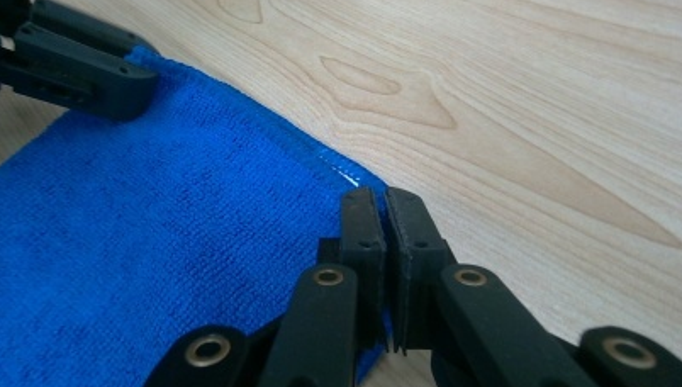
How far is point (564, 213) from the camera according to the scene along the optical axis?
109mm

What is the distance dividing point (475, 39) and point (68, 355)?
16.3 centimetres

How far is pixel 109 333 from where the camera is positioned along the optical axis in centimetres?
9.3

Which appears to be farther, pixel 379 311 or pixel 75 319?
pixel 75 319

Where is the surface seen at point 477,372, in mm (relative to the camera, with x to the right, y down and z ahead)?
(20, 26, 52)

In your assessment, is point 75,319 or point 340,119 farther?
point 340,119

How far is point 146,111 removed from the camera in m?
0.14

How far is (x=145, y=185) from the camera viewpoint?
0.12 m

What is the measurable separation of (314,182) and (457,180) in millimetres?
47

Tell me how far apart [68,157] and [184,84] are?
0.157 ft

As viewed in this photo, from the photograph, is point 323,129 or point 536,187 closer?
point 536,187

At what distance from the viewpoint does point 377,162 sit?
126 mm

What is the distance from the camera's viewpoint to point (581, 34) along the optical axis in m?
0.14

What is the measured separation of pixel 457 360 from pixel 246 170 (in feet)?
0.26

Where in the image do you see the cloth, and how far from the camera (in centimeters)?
(156,246), 10.1 centimeters

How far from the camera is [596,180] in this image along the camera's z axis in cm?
11.1

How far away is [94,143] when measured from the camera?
0.13 meters

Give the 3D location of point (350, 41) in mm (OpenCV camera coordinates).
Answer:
(4, -62, 151)
